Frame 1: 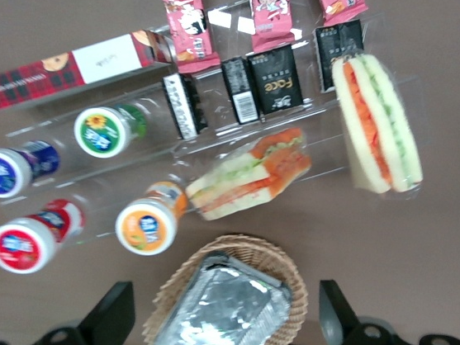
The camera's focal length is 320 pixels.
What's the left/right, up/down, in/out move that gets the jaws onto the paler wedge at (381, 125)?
13.0 centimeters right; 8.1 centimeters up; 14.9 centimeters forward
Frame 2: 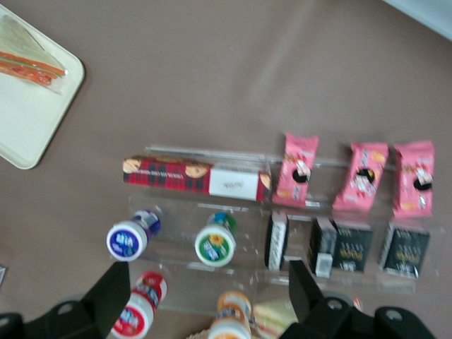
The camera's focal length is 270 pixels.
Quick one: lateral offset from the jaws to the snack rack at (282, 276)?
9.6 centimeters right
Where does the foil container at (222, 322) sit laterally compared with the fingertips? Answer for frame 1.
3.6 centimeters left
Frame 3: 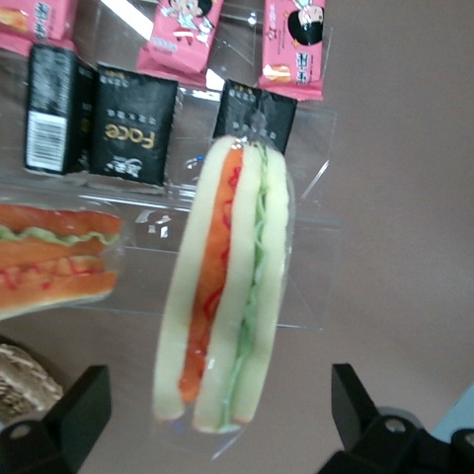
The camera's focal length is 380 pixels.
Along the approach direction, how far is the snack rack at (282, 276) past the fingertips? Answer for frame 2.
26.9 centimeters
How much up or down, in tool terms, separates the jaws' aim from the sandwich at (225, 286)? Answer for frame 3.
2.7 centimeters up
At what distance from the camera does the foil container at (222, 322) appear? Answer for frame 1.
51.5 centimeters
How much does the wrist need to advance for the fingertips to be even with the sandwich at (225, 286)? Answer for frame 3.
2.7 centimeters
